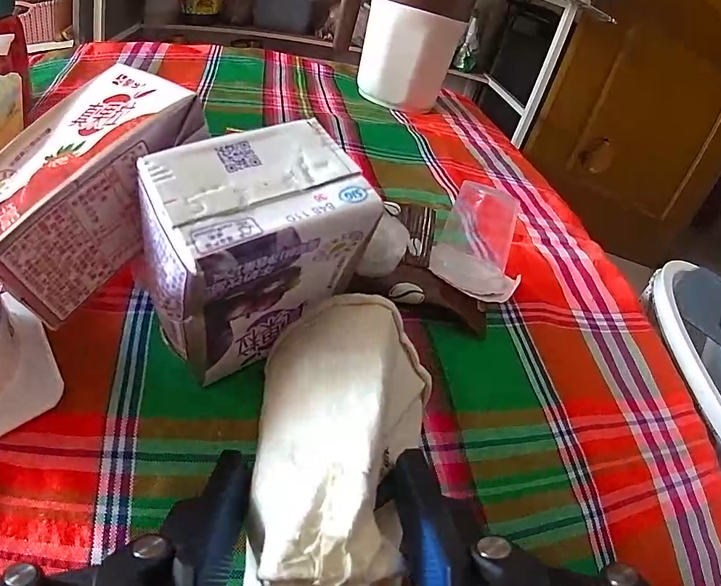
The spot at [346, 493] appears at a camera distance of 0.09 m.
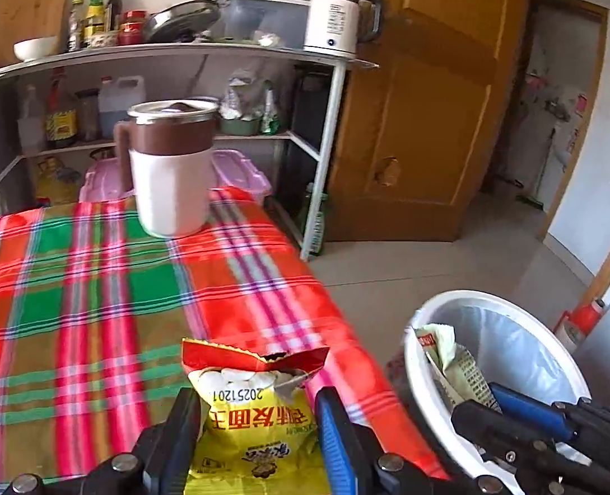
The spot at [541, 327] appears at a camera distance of 0.34 m.
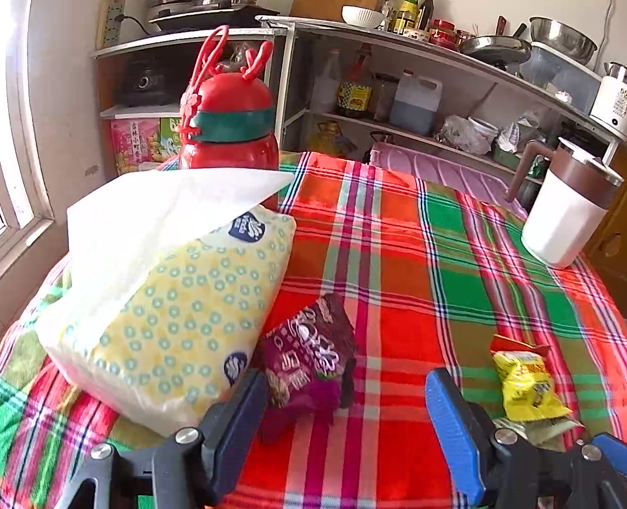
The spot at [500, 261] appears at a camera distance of 0.27 m.
